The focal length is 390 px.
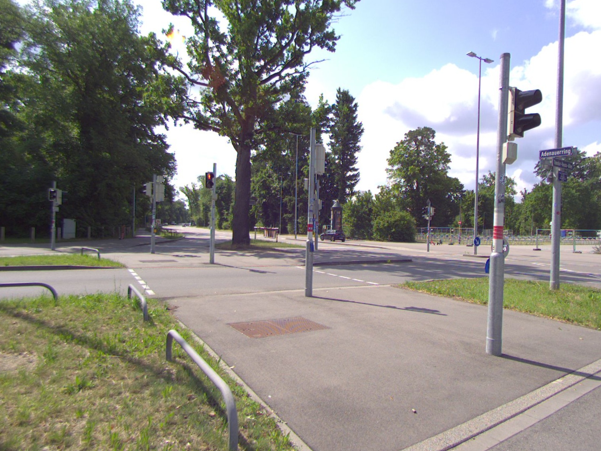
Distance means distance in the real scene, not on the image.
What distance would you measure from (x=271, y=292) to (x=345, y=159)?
5948 cm

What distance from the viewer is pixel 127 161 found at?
106ft

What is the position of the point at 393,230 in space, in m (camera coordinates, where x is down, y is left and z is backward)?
(0.61, -12.34, -52.24)

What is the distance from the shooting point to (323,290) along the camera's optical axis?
343 inches

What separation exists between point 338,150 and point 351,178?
5389 millimetres

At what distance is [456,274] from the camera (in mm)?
12613

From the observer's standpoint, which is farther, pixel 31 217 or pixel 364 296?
pixel 31 217

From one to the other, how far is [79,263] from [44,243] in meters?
13.8

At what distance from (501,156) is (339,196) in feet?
207

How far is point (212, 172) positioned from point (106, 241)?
15658mm

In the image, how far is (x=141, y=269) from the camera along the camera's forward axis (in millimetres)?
11170

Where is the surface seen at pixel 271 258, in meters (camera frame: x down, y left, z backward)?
(1.25, 1.14, -15.38)

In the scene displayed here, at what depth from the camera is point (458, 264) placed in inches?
617

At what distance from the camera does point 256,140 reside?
22.0m

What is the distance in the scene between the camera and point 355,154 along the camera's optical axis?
6552 centimetres

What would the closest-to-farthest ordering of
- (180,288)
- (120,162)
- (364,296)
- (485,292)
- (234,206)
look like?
(485,292), (364,296), (180,288), (234,206), (120,162)

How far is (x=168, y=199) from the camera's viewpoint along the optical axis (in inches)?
2570

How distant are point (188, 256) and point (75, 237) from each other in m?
16.4

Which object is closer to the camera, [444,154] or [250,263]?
[250,263]

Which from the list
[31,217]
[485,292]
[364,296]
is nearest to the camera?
[485,292]

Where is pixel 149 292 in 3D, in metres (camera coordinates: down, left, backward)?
(1.31, 3.06, -8.06)

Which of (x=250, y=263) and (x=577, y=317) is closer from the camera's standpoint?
(x=577, y=317)

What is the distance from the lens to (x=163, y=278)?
10032mm
